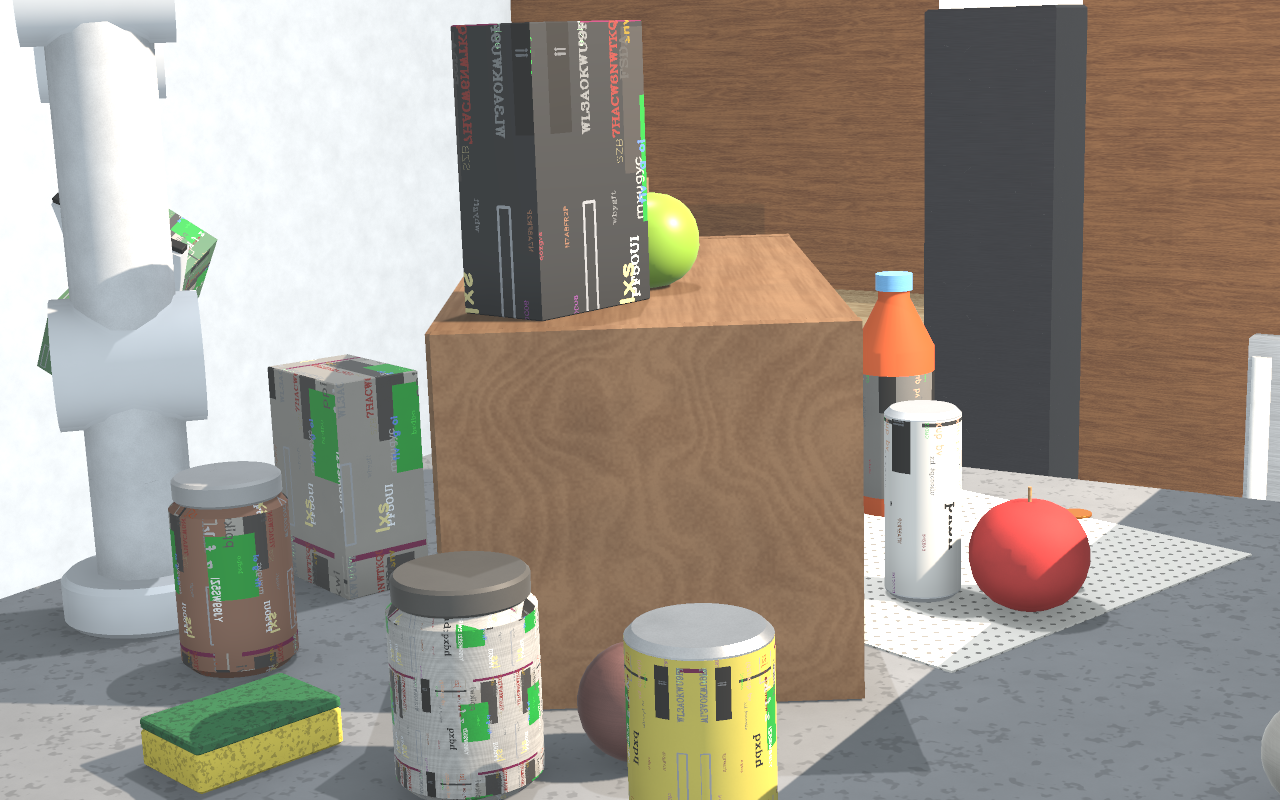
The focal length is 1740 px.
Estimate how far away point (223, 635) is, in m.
1.097
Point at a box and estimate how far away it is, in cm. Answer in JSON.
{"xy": [349, 469], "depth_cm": 124.1}
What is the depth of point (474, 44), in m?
1.022
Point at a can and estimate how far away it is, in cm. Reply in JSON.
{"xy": [922, 500], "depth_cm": 118.8}
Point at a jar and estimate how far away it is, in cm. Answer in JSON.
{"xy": [233, 569], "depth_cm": 109.0}
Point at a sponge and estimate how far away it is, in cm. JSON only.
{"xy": [241, 732], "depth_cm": 94.8}
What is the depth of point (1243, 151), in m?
3.506
